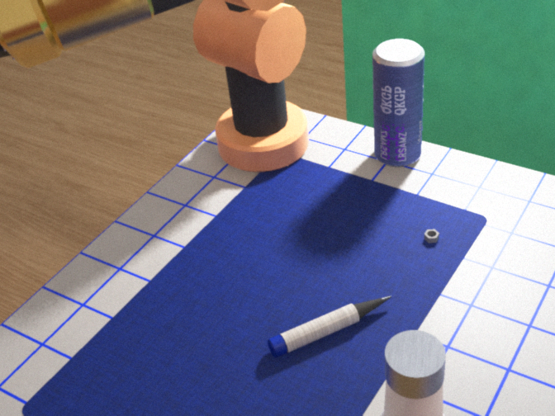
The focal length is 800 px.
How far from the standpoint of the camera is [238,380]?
26.79 inches

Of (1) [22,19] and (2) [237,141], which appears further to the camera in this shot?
(2) [237,141]

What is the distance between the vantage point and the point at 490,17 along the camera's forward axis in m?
1.07

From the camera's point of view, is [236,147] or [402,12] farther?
[402,12]

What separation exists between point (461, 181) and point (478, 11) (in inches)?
13.11

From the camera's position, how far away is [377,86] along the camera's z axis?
0.83 meters

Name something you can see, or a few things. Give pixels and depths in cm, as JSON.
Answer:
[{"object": "nut", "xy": [431, 234], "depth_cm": 79.3}, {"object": "can", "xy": [398, 101], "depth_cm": 82.5}, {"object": "marker", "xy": [321, 327], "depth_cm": 69.7}]

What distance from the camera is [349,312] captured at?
705mm

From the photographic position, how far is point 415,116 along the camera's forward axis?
2.767 feet

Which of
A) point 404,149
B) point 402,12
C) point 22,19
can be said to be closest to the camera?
point 22,19

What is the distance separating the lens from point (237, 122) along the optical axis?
894 millimetres

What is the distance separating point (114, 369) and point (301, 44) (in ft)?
1.26

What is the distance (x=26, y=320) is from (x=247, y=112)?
314mm

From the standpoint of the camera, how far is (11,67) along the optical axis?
105.23 inches

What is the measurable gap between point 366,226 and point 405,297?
0.11m

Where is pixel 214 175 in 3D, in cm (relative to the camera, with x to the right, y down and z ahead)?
(-7.1, -3.7, 90.4)

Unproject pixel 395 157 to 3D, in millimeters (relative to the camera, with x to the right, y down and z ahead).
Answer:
(129, -56, 872)

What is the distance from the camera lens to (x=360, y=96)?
4.196 feet
